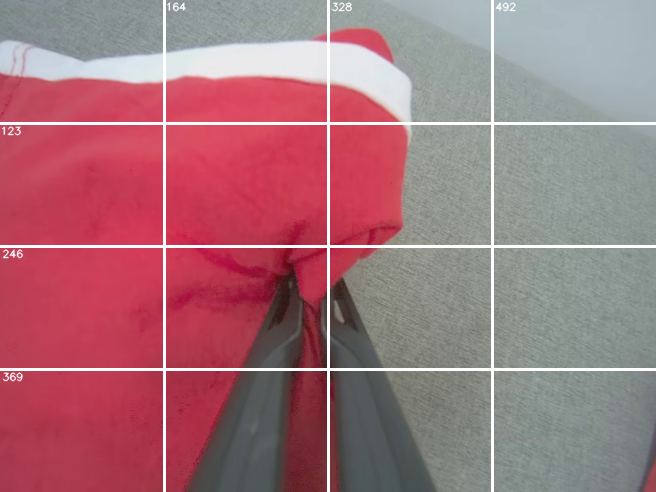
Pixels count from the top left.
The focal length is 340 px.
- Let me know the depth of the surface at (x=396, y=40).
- roughly 9.0 inches
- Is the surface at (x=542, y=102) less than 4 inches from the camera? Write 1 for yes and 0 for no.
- 0
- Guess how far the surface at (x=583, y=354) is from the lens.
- roughly 6.6 inches
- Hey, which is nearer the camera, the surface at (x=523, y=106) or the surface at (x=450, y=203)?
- the surface at (x=450, y=203)
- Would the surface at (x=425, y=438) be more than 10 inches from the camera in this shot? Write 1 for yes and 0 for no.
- 0
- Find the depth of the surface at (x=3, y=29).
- roughly 7.2 inches
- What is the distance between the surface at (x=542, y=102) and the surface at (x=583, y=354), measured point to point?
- roughly 6.4 inches
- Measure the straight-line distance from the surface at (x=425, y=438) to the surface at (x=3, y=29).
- roughly 12.1 inches
